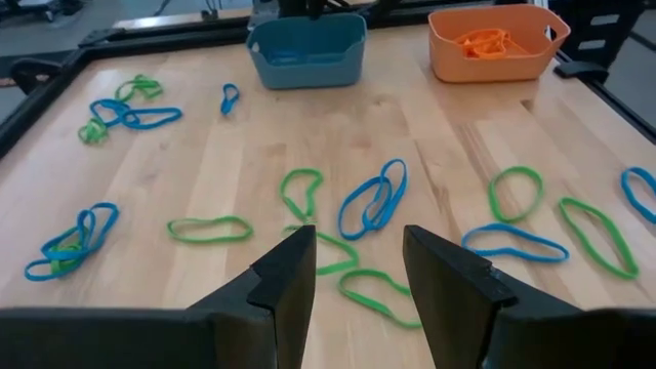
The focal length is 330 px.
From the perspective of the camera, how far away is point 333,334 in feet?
0.750

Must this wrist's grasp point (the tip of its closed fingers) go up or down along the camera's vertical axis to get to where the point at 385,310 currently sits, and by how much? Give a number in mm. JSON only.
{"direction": "down", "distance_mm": 68}

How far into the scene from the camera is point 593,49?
0.600 meters

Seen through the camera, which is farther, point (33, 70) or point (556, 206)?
point (33, 70)

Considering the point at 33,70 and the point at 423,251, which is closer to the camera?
the point at 423,251

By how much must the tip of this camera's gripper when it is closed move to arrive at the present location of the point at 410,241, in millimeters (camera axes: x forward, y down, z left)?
(-10, -3, -14)

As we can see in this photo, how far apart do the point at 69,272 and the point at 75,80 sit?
39.2cm

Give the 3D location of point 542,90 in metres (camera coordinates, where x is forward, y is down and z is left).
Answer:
(0.406, -0.120, -0.261)

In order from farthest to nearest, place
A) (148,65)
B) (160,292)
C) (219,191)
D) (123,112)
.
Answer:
1. (148,65)
2. (123,112)
3. (219,191)
4. (160,292)

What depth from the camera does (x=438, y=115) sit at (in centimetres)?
38.7

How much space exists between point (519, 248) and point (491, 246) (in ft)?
0.068

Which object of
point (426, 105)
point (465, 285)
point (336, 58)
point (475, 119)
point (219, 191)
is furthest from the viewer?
point (336, 58)

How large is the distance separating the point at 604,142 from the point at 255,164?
36.0 cm

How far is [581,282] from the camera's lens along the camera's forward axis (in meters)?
0.239

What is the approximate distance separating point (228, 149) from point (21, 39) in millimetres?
3967

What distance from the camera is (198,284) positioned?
263 mm

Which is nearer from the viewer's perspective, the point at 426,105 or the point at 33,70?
the point at 426,105

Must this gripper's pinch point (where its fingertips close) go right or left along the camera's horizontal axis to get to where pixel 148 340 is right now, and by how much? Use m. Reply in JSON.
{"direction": "left", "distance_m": 0.029}

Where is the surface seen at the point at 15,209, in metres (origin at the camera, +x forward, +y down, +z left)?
(0.336, 0.022, 0.322)

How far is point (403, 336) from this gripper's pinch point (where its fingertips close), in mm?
146

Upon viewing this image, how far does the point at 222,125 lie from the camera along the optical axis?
409 millimetres

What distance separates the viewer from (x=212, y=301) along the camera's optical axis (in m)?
0.060

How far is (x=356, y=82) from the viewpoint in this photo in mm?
451

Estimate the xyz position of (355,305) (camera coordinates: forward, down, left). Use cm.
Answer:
(24.1, 8.6, -1.8)

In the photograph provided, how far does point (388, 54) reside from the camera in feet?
1.631

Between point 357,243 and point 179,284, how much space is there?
0.147 metres

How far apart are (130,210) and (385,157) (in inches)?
10.24
